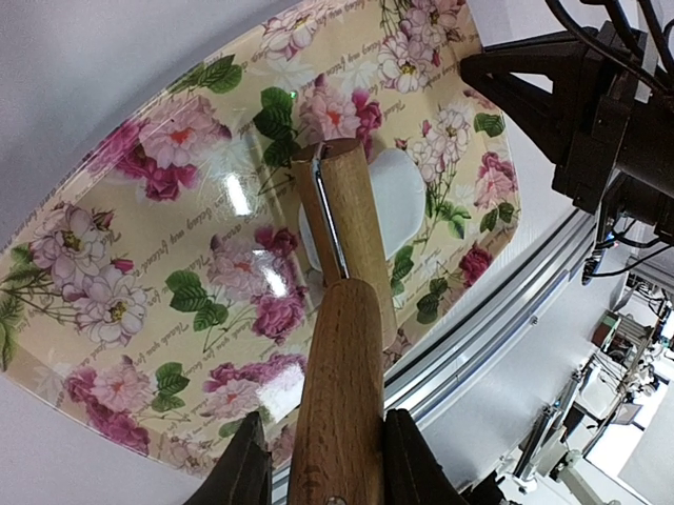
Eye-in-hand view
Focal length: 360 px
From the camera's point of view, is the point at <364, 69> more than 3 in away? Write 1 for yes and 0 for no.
1
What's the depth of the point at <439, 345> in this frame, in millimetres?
It's about 283 mm away.
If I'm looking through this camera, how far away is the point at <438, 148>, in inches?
I'd estimate 7.9 in.
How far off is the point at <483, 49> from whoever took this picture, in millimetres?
177 mm from the camera.
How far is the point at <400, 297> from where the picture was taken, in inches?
It's about 9.1 in away.
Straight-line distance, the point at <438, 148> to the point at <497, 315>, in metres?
Estimated: 0.188 m.
